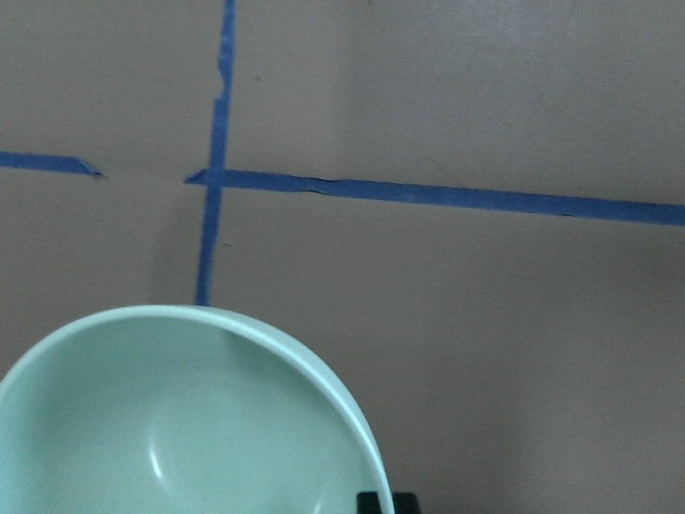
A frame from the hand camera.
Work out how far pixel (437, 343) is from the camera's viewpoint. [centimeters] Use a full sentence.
From where the picture was taken, pixel (437, 343) is about 27.1 cm away.
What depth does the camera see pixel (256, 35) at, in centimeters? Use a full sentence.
The depth of pixel (256, 35) is 29.0 cm.
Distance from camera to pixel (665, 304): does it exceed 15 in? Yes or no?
no
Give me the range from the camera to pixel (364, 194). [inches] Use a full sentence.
Pixel (364, 194) lies at roughly 10.9 in from the camera.
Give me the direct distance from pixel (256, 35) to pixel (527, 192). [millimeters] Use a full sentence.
distance from pixel (256, 35) to pixel (527, 192) is roughly 178 mm
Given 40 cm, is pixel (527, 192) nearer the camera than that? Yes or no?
yes
